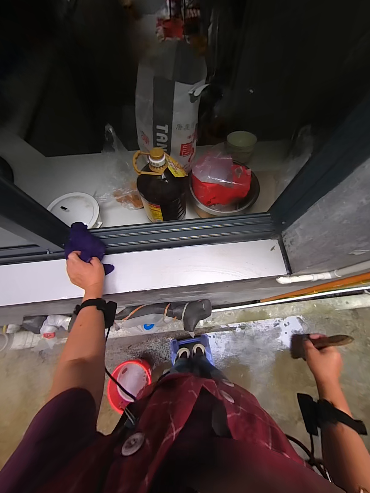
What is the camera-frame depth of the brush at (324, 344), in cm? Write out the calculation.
Opposite edges: (290, 341), (352, 341)
Physical size across the line of sight ≈ 16.9 cm
Size in the image = 352 − 290 = 62 px
Focal length ≈ 170 px
Distance = focal length × physical size / size in the image = 170 × 16.9 / 62 = 46.3 cm
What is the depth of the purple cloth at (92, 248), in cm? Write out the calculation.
Opposite edges: (64, 246), (114, 268)
Physical size across the line of sight ≈ 17.2 cm
Size in the image = √((114 − 64)² + (268 − 246)²) = 55 px
Distance = focal length × physical size / size in the image = 170 × 17.2 / 55 = 53.2 cm
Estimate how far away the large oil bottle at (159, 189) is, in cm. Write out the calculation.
Opposite edges: (158, 147), (158, 222)
Physical size across the line of sight ≈ 27.2 cm
Size in the image = 222 − 147 = 75 px
Distance = focal length × physical size / size in the image = 170 × 27.2 / 75 = 61.7 cm
